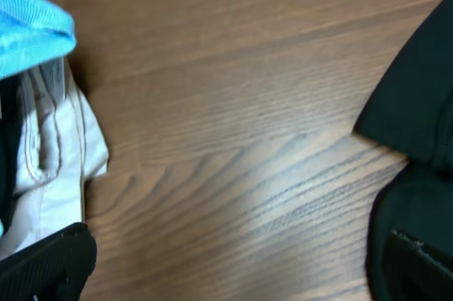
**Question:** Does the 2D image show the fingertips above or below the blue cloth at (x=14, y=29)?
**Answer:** Below

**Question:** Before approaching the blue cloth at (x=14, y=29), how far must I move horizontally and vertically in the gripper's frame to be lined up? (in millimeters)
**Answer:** Left by 135 mm; up by 48 mm

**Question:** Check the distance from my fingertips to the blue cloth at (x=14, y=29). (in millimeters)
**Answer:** About 188 mm

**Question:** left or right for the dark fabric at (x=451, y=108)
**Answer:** Right

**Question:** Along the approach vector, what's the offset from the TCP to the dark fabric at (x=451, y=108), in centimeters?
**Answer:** About 16.7 cm

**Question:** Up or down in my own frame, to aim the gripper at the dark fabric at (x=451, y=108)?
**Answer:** Down

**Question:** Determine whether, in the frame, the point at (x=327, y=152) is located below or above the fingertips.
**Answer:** Above

